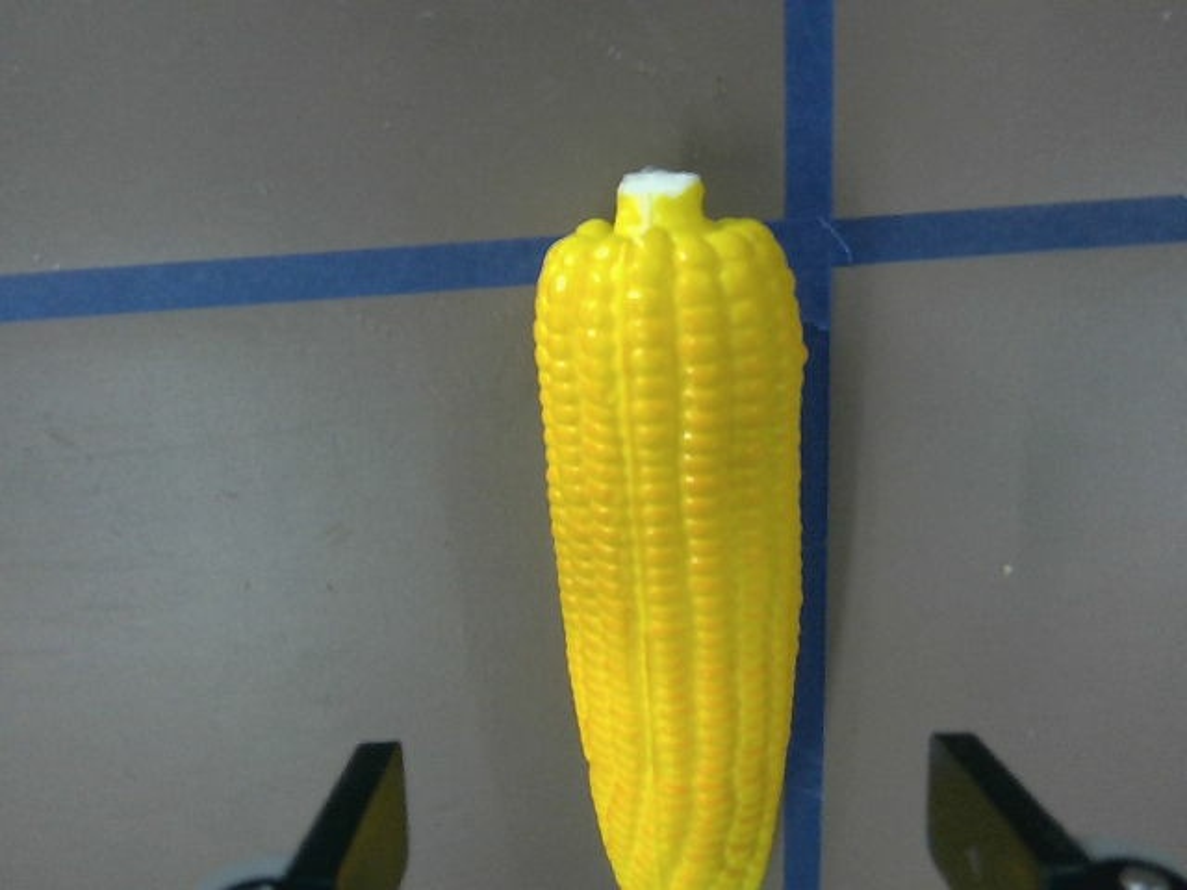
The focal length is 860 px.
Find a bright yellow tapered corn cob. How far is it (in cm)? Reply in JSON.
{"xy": [670, 338], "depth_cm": 14.2}
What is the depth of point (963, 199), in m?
0.182
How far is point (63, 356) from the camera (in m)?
0.189
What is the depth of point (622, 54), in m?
0.172
